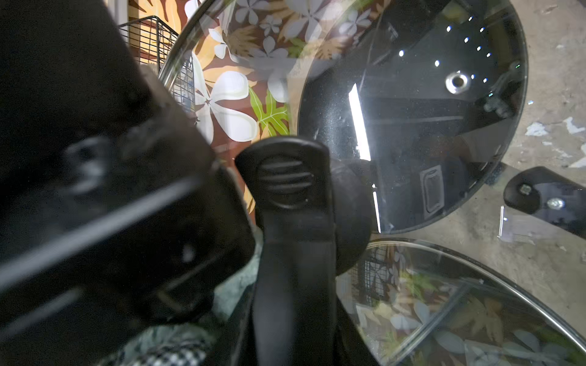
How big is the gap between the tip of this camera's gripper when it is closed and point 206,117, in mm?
483

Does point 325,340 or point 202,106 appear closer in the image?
point 325,340

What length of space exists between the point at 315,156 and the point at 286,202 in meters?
0.02

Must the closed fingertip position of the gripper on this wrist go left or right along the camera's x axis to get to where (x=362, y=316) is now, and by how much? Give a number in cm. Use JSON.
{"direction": "right", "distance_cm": 8.5}

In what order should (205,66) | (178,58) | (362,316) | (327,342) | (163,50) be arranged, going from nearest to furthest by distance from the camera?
(327,342)
(178,58)
(362,316)
(163,50)
(205,66)

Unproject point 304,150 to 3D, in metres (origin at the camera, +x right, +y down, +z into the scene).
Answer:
(0.005, -0.009, 0.071)

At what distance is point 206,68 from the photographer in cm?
50.9

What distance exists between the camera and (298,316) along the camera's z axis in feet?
0.22

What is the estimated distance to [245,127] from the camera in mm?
545

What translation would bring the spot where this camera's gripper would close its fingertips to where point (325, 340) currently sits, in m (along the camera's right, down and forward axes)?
(0.011, -0.004, -0.031)

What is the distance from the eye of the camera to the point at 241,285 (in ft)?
0.29

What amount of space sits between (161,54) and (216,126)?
18.0cm

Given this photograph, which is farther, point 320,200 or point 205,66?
point 205,66

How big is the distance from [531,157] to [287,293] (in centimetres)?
30.6

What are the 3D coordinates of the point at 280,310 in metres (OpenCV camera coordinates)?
(-0.004, 0.042, 0.071)

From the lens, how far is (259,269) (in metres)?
0.08

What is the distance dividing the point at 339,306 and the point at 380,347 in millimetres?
218

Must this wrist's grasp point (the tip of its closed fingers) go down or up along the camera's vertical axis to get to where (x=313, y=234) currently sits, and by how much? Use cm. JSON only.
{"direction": "up", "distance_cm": 3.0}

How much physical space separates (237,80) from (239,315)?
579mm

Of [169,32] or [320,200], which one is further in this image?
[169,32]

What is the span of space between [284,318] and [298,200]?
0.125 ft

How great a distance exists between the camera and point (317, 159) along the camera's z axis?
0.236ft

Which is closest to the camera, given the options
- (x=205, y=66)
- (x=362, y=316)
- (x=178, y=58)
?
(x=178, y=58)

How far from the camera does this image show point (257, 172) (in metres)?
0.08

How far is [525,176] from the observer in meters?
0.17

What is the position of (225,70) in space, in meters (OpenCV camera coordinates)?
(-0.172, -0.266, 0.536)

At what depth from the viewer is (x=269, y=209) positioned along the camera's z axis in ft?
0.28
